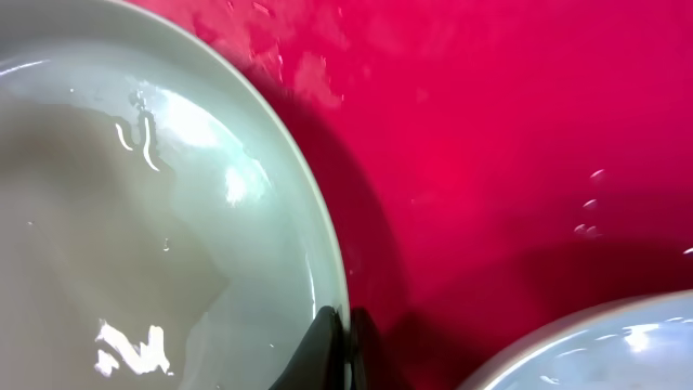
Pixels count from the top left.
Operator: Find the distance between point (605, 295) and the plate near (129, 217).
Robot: 146 mm
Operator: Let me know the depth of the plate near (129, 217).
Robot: 111 mm
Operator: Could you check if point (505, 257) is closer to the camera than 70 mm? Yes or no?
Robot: no
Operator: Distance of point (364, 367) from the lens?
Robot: 62 mm
